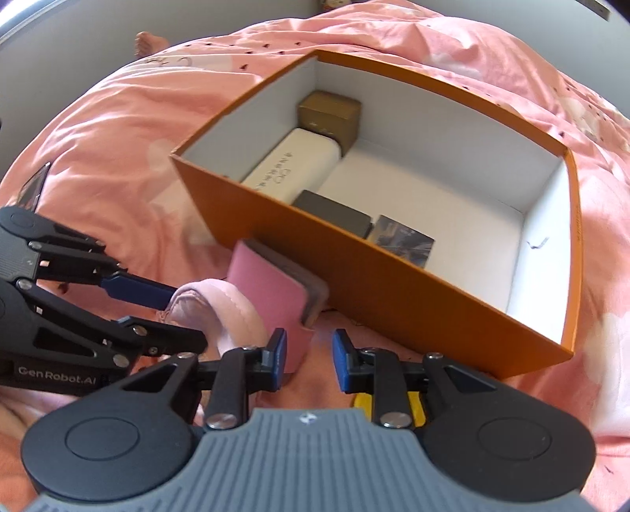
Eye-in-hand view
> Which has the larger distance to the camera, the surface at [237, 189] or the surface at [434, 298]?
The surface at [237, 189].
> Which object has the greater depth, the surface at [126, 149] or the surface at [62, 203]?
The surface at [126, 149].
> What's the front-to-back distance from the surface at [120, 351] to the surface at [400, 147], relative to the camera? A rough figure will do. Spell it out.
Nine inches.
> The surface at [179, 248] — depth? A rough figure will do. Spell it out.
Ten inches.
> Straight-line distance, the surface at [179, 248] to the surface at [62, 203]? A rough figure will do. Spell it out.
Five inches.
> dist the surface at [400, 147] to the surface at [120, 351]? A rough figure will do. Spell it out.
Fourteen inches.
